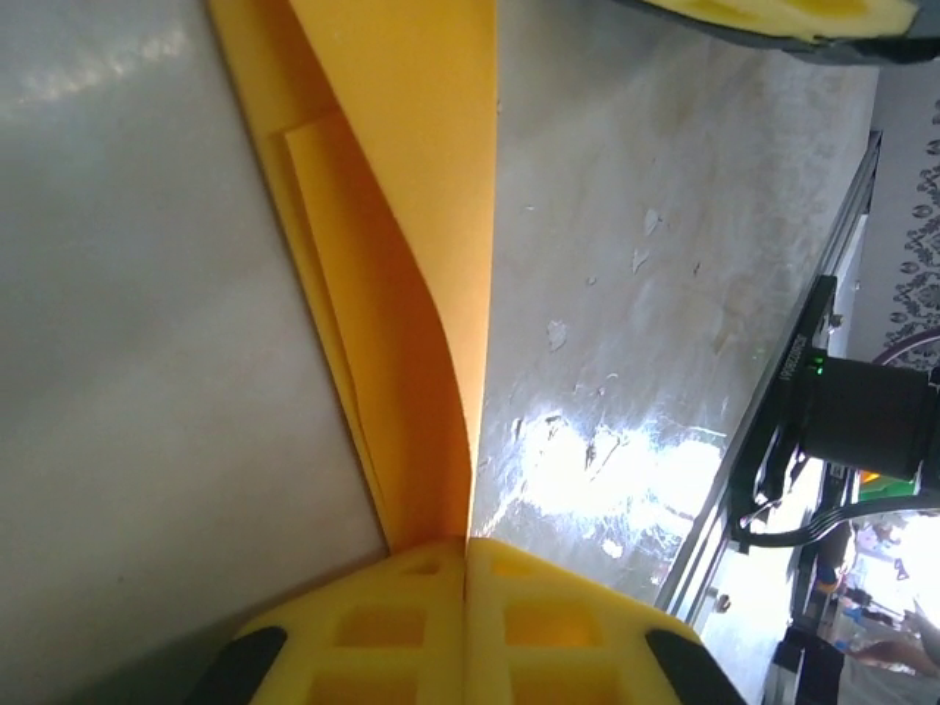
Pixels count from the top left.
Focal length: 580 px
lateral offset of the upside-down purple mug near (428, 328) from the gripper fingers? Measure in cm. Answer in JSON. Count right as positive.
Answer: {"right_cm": null}
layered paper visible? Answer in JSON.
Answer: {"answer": true}
